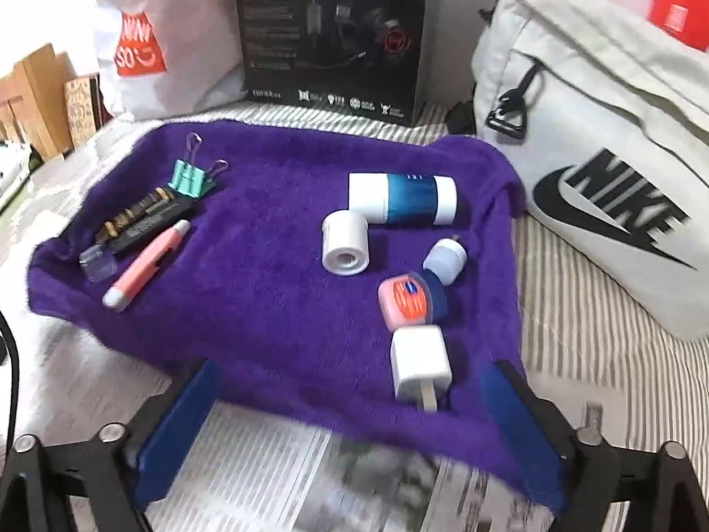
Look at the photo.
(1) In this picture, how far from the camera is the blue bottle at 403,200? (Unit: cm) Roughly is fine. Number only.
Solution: 23
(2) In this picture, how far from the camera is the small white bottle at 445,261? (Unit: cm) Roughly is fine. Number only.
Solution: 21
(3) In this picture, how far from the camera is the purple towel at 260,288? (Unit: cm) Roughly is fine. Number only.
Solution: 22
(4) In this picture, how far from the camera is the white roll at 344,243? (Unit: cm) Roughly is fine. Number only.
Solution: 21
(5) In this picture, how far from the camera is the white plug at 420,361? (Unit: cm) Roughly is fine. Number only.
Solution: 16
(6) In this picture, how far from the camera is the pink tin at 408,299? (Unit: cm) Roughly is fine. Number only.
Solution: 19
